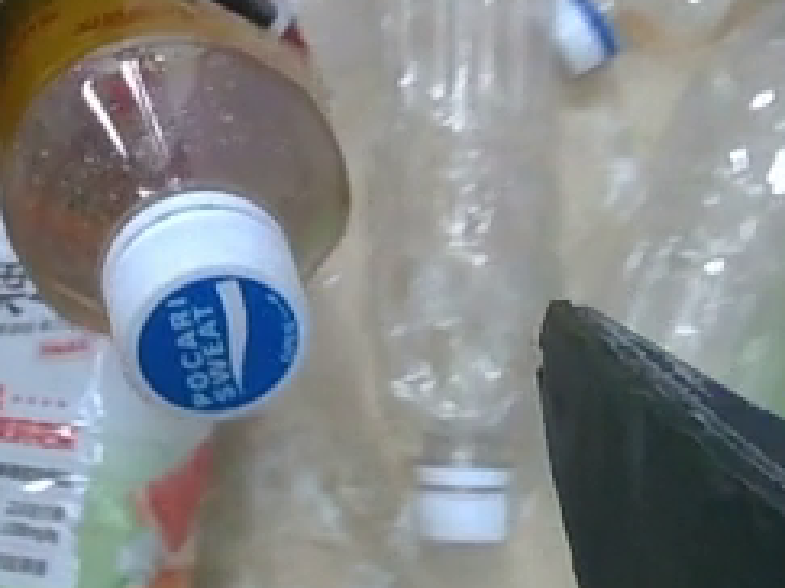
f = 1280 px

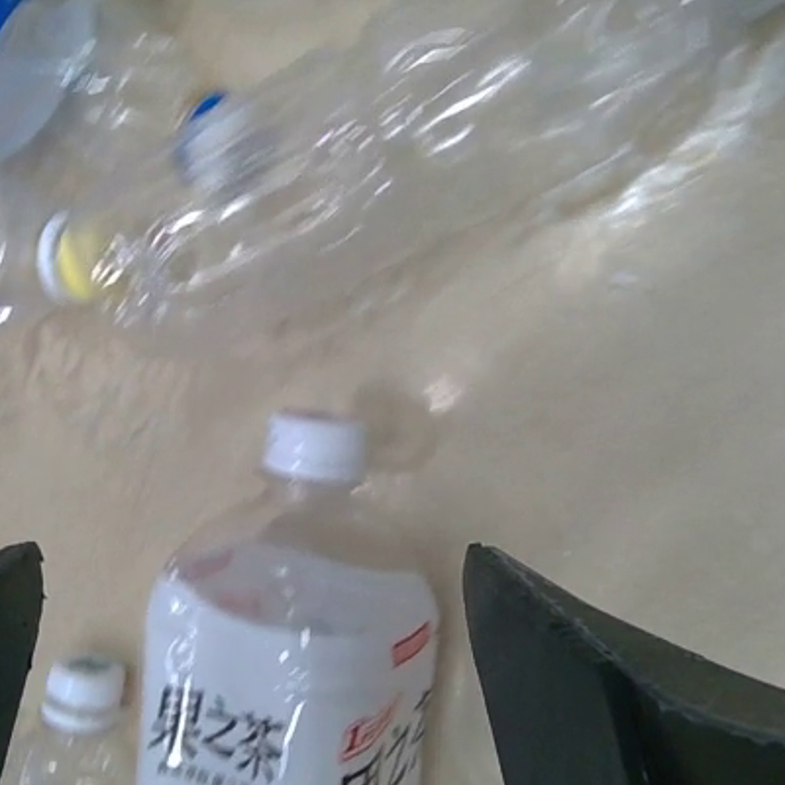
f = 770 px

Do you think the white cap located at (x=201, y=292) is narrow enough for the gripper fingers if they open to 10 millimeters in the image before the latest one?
nope
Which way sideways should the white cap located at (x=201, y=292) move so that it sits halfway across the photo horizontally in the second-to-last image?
right
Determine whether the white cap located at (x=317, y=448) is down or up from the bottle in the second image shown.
up
